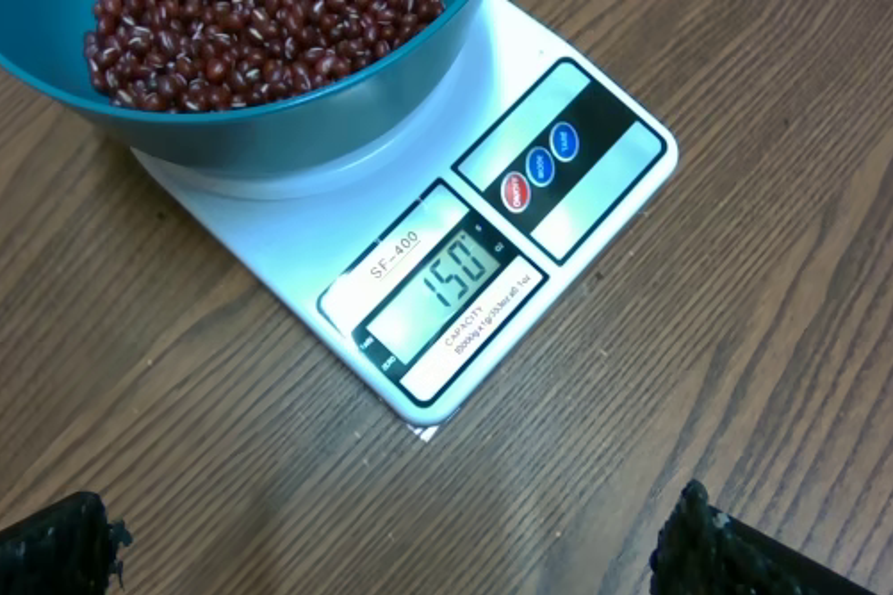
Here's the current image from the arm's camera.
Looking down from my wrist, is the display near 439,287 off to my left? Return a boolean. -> false
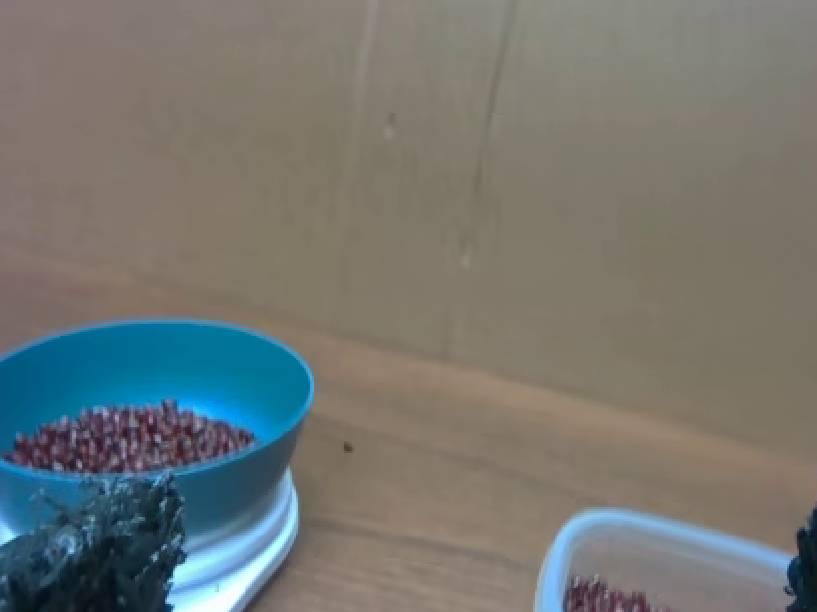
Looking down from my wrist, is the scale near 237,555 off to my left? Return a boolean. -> true
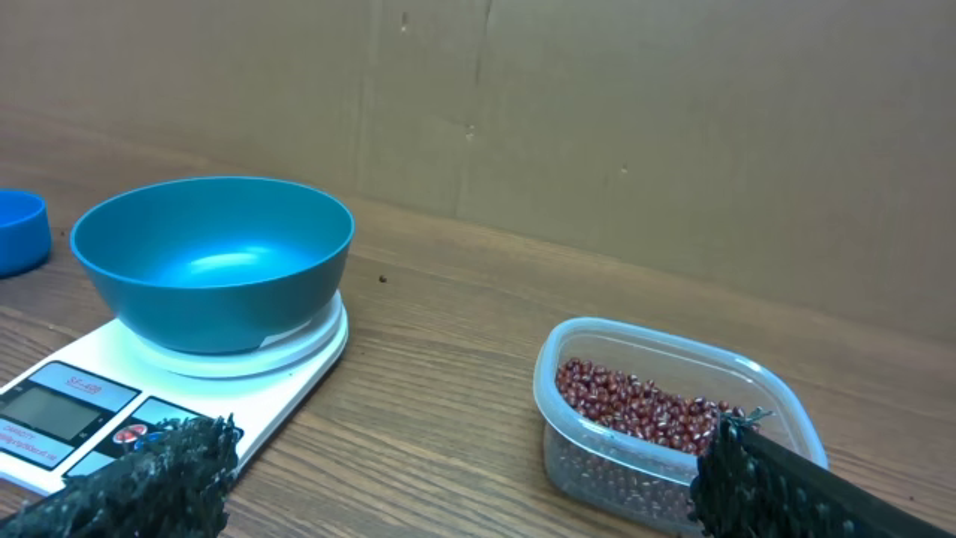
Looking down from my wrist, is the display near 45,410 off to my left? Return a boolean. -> true
